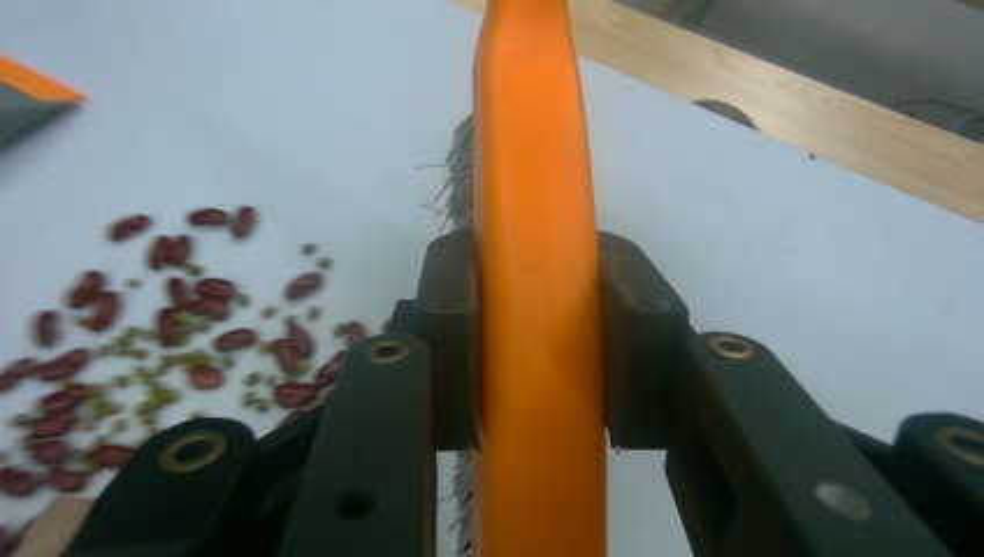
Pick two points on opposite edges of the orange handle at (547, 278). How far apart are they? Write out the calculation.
True span ~ 2.1 cm
Opposite edges: (481, 278), (597, 278)
Apparent span = 597 - 481 = 116 px
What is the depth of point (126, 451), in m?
0.170
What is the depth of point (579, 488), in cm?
8.3
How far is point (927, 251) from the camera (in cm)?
25.0
